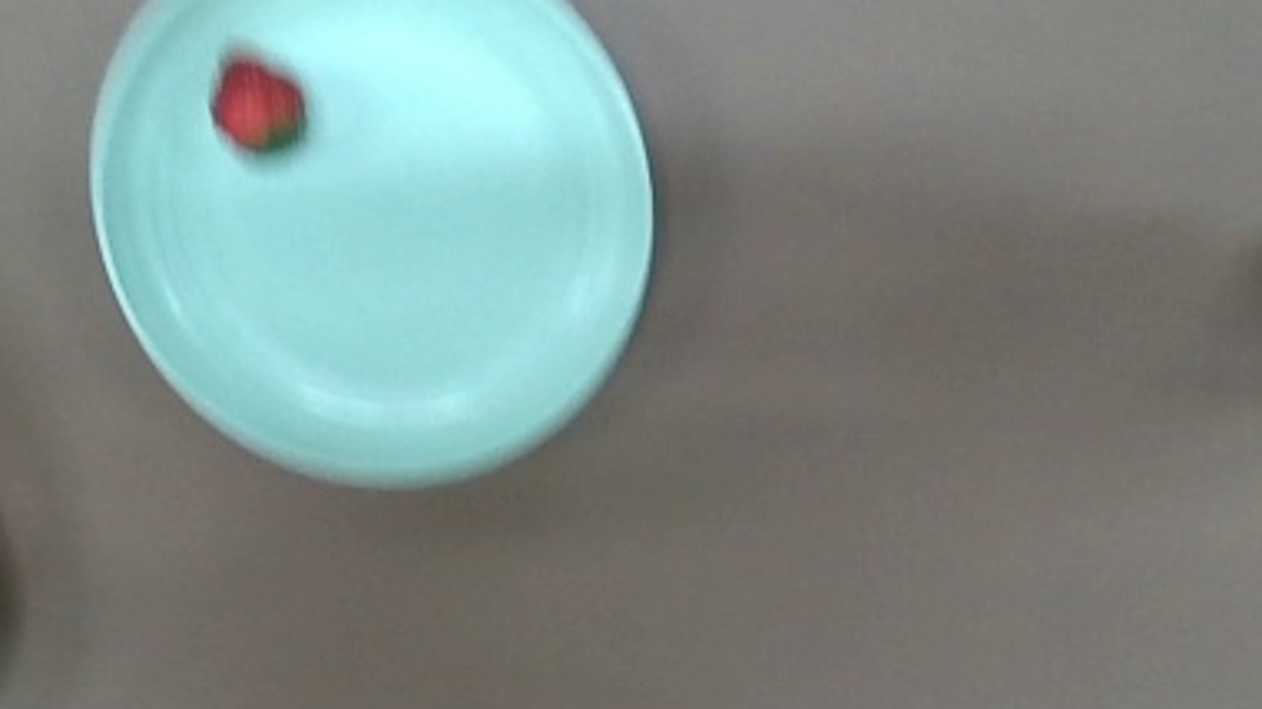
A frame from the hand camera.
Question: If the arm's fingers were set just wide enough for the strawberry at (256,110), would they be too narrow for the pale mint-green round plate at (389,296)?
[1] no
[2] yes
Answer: [2]

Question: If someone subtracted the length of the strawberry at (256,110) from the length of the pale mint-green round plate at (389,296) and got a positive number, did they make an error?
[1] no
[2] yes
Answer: [1]

